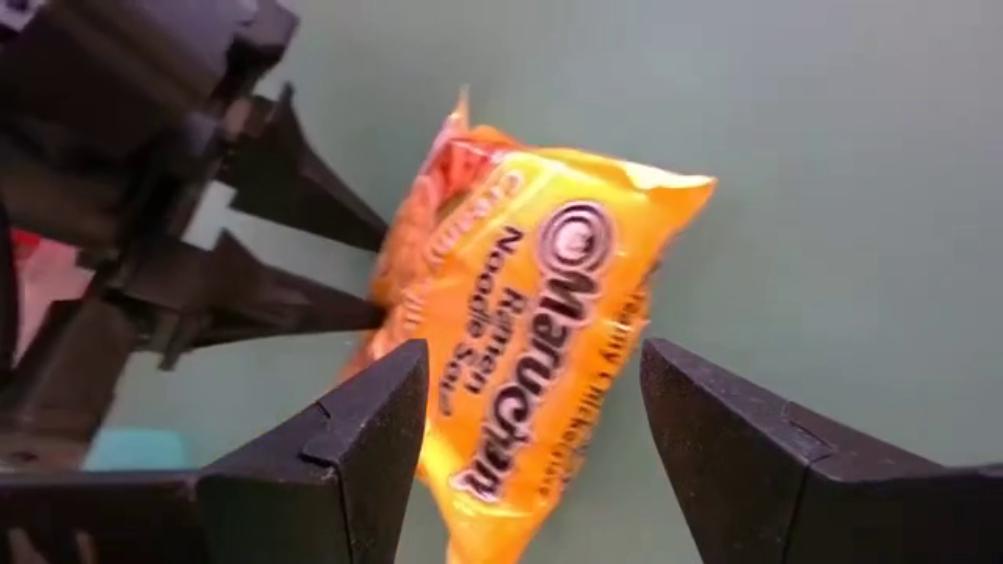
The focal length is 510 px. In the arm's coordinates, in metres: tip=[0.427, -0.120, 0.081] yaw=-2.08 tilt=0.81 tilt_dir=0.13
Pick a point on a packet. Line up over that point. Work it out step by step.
Packet: pixel (533, 298)
Going straight down, the gripper lands at: (615, 382)
Offset right in the picture ~ -0.021 m
Offset up in the picture ~ 0.026 m
Picture right, in the arm's axes = (cos(yaw), sin(yaw)) = (cos(-2.08), sin(-2.08)) = (-0.487, -0.873)
Picture up, in the arm's axes = (-sin(yaw), cos(yaw)) = (0.873, -0.487)
Move = offset right * picture right + offset up * picture up = -0.021 * (-0.487, -0.873) + 0.026 * (0.873, -0.487) = (0.033, 0.006) m
Target = tip + move = (0.427, -0.120) + (0.033, 0.006) = (0.460, -0.114) m
Length of the move = sqrt(0.033**2 + 0.006**2) = 0.034 m
Already lined up (within 0.02 m)? 0.034 >= 0.02, so no
